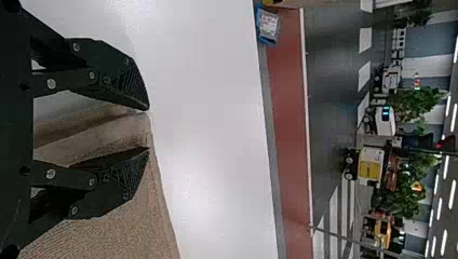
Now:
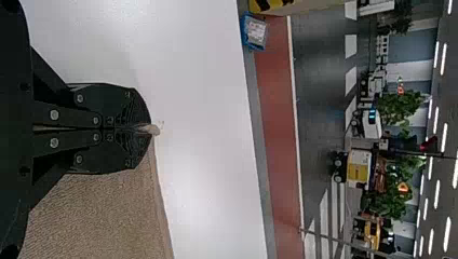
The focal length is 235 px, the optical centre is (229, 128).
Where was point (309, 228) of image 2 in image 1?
[318, 225]
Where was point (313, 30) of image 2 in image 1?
[327, 24]
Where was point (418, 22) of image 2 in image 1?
[438, 14]
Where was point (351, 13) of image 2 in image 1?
[367, 5]
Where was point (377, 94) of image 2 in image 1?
[392, 90]
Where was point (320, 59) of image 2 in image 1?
[333, 54]
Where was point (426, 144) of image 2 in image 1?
[442, 142]
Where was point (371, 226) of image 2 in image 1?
[381, 224]
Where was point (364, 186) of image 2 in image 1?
[375, 184]
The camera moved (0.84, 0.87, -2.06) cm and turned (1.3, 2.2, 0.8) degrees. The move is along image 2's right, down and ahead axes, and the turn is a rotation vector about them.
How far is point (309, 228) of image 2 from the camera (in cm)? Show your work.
Same point in image 1: (318, 225)
Lens distortion: small
With the camera's turn undone = (318, 225) rotated by (-1.3, -2.2, -0.8) degrees = (310, 229)
Parallax in x = 310 - 309 = 1 px, too small to triangulate
Depth ≈ 392.2 cm
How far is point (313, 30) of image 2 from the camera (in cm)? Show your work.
Same point in image 1: (327, 24)
Lens distortion: small
With the camera's turn undone = (327, 24) rotated by (-1.3, -2.2, -0.8) degrees = (314, 31)
Parallax in x = 314 - 313 = 1 px, too small to triangulate
Depth ≈ 353.9 cm
